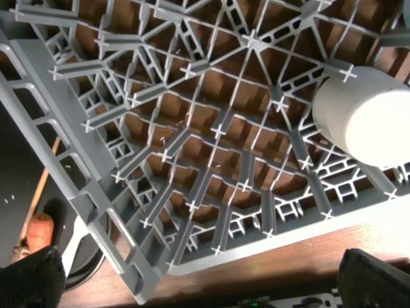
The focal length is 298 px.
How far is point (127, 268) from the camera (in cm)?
31.6
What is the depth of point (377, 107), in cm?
20.2
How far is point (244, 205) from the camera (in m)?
0.365
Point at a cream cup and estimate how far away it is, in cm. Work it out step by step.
Position in the image: (373, 114)
Edges: (348, 154), (395, 79)
Apparent span = √((395 − 348)² + (154 − 79)²) = 89 px
Real span ≈ 6.3 cm
Distance = focal length × real span ÷ apparent span = 298 × 6.3 ÷ 89 = 21.1 cm
